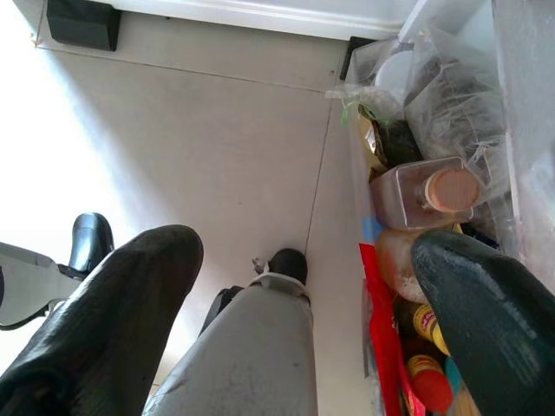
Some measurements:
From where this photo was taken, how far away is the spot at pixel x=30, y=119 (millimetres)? 659 millimetres
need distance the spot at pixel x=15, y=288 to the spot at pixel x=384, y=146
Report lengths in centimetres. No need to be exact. 46 centimetres
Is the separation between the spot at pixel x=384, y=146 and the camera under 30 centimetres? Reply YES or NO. NO
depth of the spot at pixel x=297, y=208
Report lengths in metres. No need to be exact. 0.63 metres
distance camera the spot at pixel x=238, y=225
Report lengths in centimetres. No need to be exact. 64 centimetres
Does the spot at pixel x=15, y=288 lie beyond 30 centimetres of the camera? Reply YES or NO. YES
